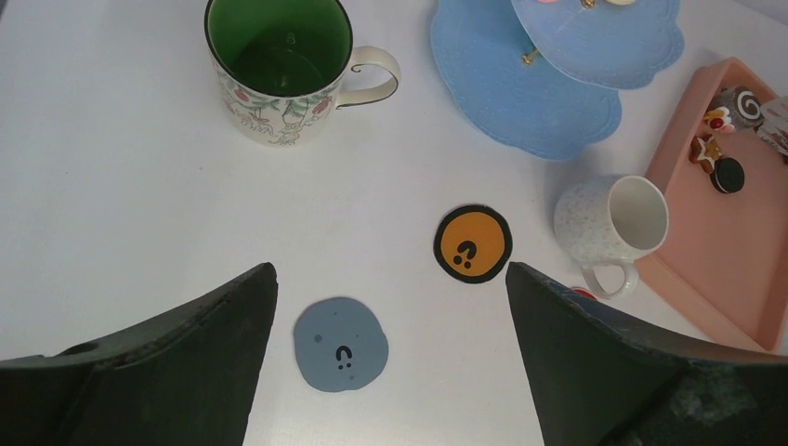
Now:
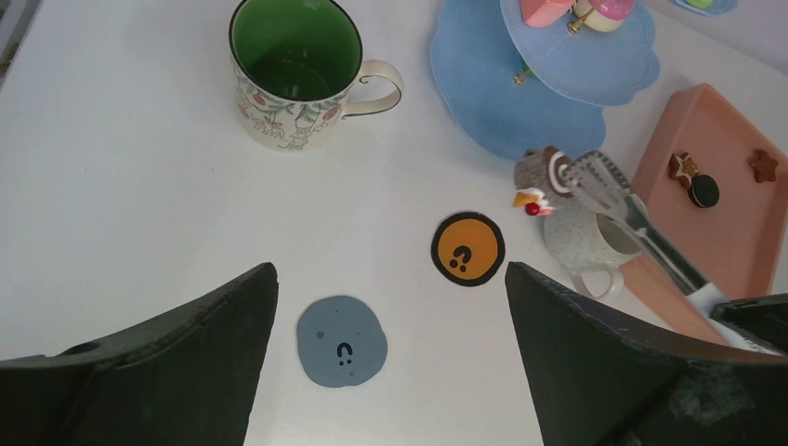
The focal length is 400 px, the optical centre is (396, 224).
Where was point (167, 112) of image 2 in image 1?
[151, 109]
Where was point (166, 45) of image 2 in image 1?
[147, 36]
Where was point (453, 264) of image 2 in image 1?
[457, 260]
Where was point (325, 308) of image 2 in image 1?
[323, 311]
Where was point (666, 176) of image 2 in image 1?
[687, 160]
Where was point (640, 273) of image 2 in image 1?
[658, 267]
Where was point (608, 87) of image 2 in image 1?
[625, 68]
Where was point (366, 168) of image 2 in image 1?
[364, 161]
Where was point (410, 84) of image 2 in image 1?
[409, 68]
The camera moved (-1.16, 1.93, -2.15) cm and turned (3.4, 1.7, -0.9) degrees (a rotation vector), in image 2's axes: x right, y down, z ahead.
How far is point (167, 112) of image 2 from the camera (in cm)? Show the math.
In image 1: (151, 109)
Lens distortion: small
Without the rotation = (151, 109) rotated by (-3.4, -1.7, 0.9) degrees = (140, 128)
Shift in x = 140 - 167 = -27 px
Pixels from centre = 140 - 396 = -256 px
Depth = (focal length * move right - pixels from centre * move ahead) / shift = (400 * (-1.16) - (-256) * (-2.15)) / (-27) = (-464 - 550.4) / (-27) = -1014.4 / (-27) = 37.6 cm
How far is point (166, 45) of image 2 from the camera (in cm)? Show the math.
In image 1: (147, 36)
Lens distortion: small
Without the rotation = (147, 36) rotated by (-3.4, -1.7, 0.9) degrees = (140, 57)
Shift in x = 140 - 166 = -26 px
Pixels from centre = 140 - 396 = -256 px
Depth = (focal length * move right - pixels from centre * move ahead) / shift = (400 * (-1.16) - (-256) * (-2.15)) / (-26) = (-464 - 550.4) / (-26) = -1014.4 / (-26) = 39.0 cm
